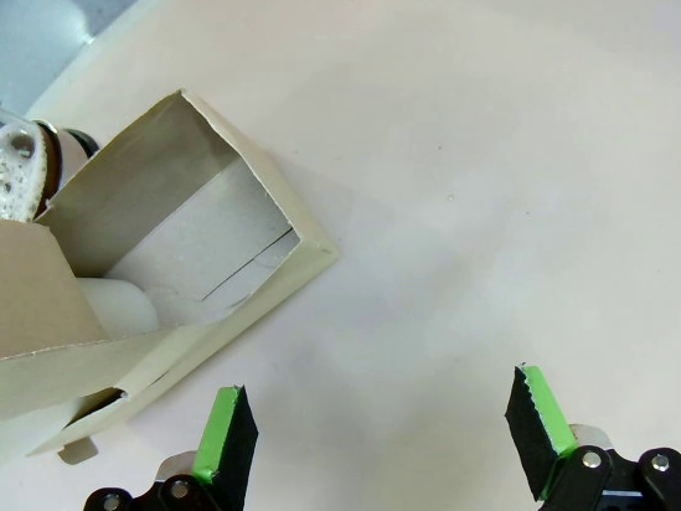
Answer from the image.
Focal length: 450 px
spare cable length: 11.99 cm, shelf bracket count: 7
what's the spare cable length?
11.99 cm
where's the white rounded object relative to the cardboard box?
inside the box
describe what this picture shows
A gripper with two black and green fingers is over a pale surface, with an open cardboard box holding a white rounded object on the left.
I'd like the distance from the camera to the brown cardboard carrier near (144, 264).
26.6 centimeters
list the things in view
open cardboard box, white rounded object, two gripper fingers, some items at the left edge, pale surface
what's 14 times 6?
84
